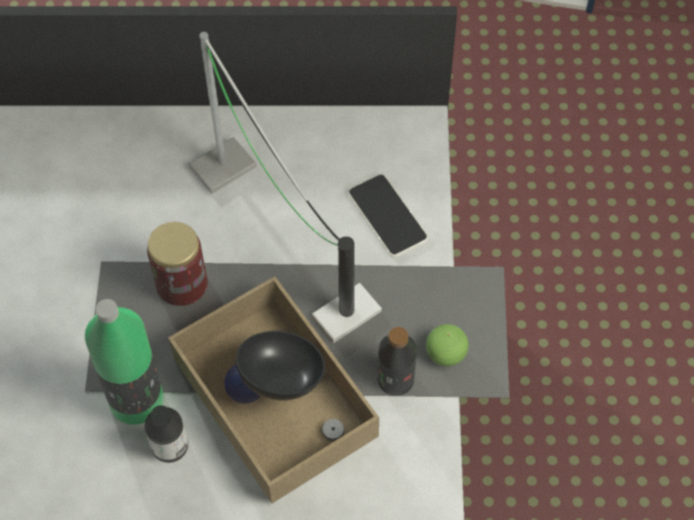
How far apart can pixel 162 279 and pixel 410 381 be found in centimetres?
43.1

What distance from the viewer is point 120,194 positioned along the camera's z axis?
2.434 metres

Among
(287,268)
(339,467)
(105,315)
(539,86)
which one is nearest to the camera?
(105,315)

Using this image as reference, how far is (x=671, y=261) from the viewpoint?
330.5 cm

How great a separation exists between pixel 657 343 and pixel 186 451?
4.594 ft

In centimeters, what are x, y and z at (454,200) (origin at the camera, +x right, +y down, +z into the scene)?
(26.1, -14.5, 339.4)

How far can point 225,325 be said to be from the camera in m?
2.279

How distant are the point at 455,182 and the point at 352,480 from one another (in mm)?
1386

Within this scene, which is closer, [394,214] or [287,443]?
[287,443]

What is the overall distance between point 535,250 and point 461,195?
23.0cm

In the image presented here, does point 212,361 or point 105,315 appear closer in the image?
point 105,315

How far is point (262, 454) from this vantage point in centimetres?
218.4

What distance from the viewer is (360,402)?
85.42 inches

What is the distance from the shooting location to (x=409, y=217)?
239.7 centimetres

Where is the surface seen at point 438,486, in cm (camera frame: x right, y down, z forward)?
(14.2, 35.2, 216.1)

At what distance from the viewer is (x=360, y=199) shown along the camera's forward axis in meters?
2.416

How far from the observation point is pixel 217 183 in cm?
242.4
